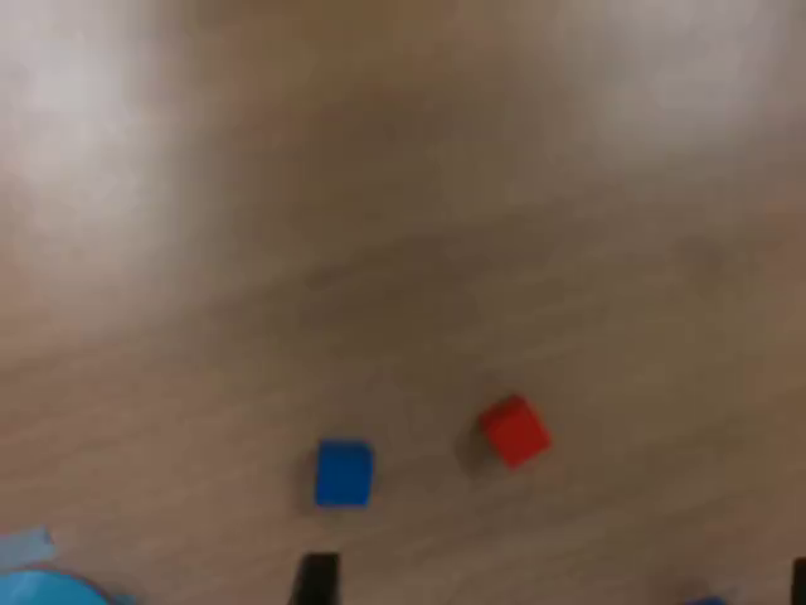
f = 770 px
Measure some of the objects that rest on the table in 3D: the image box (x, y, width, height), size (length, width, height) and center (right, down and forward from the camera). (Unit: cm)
blue cube: [315, 440, 59, 68]; [2.7, 2.5, 2.8]; [-3.0, 8.2, 37.8] cm
red cube: [480, 395, 70, 74]; [2.7, 2.6, 2.7]; [5.4, 6.3, 38.8] cm

